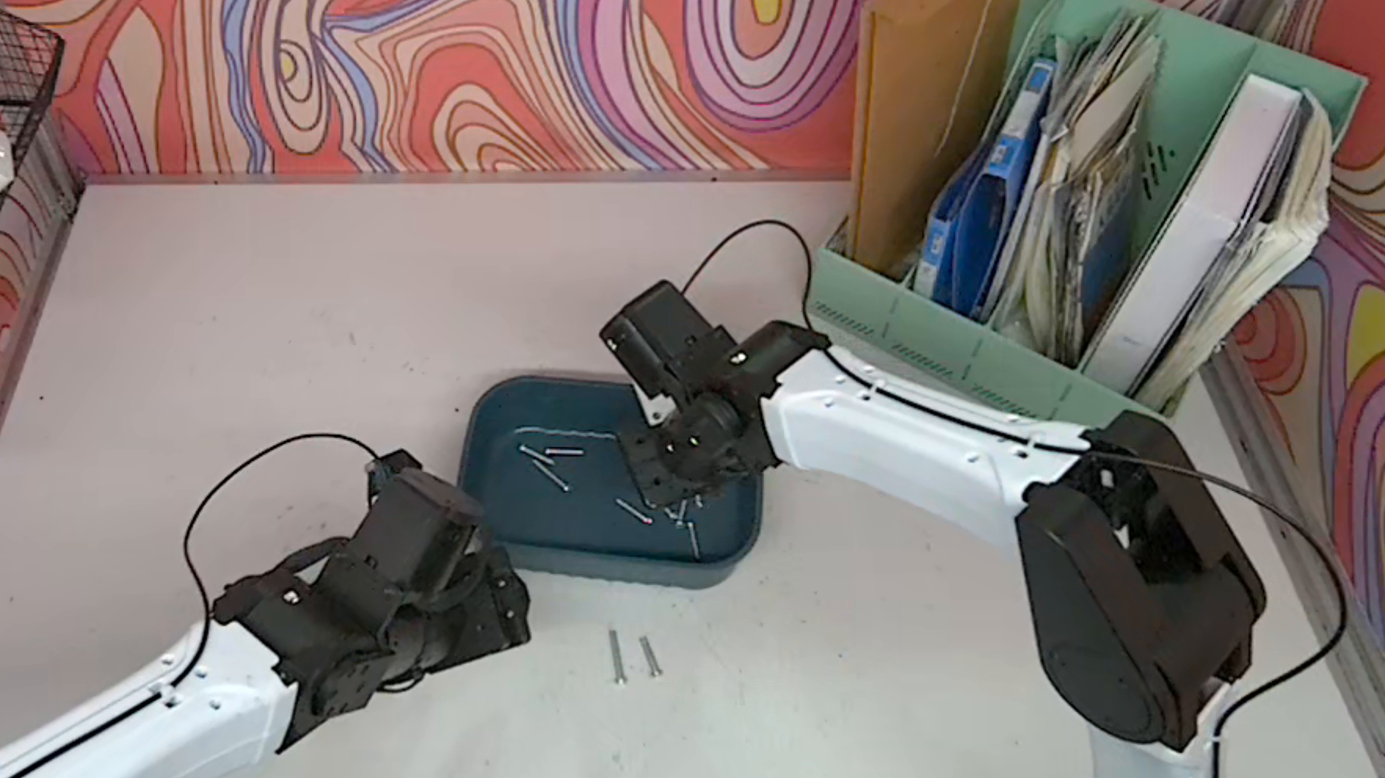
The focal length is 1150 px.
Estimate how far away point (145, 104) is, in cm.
118.7
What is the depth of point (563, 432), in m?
1.017
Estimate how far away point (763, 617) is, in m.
0.923
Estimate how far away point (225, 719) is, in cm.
53.5
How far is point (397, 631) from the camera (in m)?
0.673
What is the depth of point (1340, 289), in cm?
99.7
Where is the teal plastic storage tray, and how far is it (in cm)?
(540, 465), 100.4 cm
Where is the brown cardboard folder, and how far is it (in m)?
(937, 60), 0.981 m
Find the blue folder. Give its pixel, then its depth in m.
(965, 237), 1.008 m
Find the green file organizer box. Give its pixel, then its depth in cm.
(1134, 192), 101.6 cm
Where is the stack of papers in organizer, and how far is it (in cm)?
(1061, 278), 95.6 cm
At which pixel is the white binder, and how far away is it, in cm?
(1205, 226), 85.0 cm
